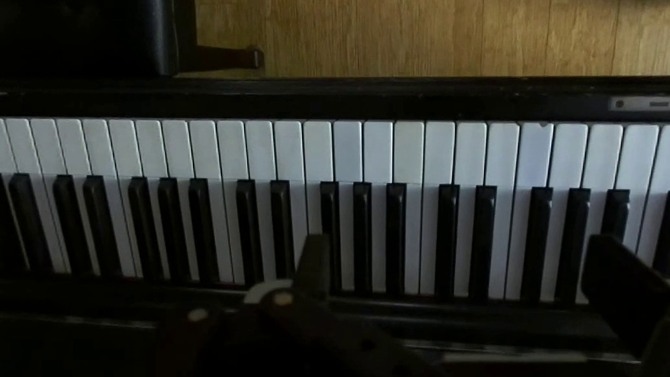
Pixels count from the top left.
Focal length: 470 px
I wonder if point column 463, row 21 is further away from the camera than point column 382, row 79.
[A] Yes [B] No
A
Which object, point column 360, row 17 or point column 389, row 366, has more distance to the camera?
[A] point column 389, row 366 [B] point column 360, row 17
B
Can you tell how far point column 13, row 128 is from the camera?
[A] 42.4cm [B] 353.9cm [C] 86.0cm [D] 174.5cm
A
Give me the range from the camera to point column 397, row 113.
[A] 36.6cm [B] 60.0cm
A
